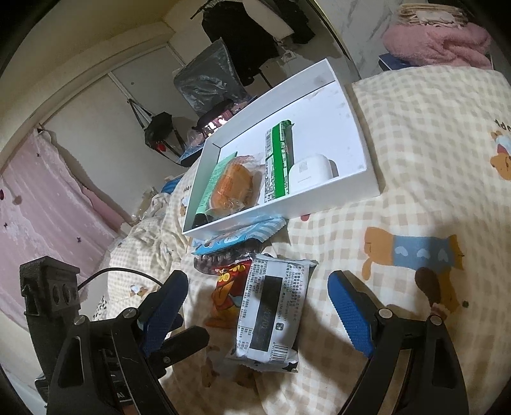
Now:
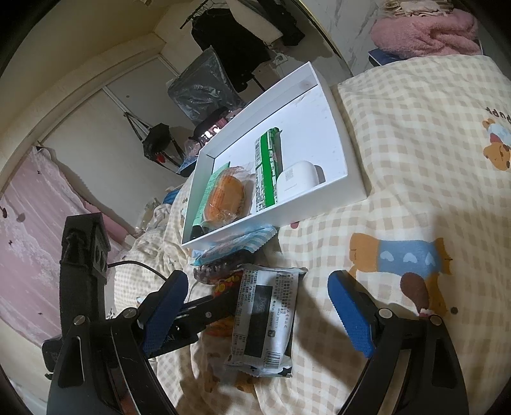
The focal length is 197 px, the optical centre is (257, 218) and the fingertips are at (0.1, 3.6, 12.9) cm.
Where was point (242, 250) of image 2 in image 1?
[250, 239]
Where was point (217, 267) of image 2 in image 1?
[219, 258]
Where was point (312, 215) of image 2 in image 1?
[324, 208]
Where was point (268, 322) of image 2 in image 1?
[276, 314]
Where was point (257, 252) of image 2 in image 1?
[266, 242]
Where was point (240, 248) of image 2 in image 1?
[248, 238]
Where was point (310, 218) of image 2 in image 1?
[322, 211]
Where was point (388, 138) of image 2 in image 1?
[403, 138]
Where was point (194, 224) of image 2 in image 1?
[197, 212]
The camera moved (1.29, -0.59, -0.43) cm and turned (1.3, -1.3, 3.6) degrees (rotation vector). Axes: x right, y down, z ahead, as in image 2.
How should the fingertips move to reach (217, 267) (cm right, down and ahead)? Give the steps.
In image 1: (219, 258)
Lens distortion: small
With the camera's turn undone = (219, 258) rotated by (-1.3, 1.3, -3.6) degrees = (226, 265)
Parallax in x = 226 - 217 = 9 px, too small to triangulate
Depth by eye ≈ 23.0 cm
Right of the camera ≈ -4.9 cm
Down from the camera ≈ 6.0 cm
Offset = (right, down, depth) - fingertips = (-4.9, 6.0, 23.0) - (0.1, 3.6, 12.9) = (-5.0, 2.4, 10.1) cm
Between the fingers? no
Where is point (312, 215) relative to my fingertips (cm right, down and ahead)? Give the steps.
In image 1: (324, 208)
Lens distortion: too large to triangulate
Depth by eye ≈ 15.9 cm
Right of the camera = (x - centre x) · depth / focal length = (312 - 257) · 15.9 / 197 = 4.4 cm
Down from the camera = (y - centre y) · depth / focal length = (215 - 218) · 15.9 / 197 = -0.2 cm
Offset = (right, down, depth) - fingertips = (4.4, -0.2, 15.9) - (0.1, 3.6, 12.9) = (4.3, -3.8, 3.0) cm
Between the fingers? no
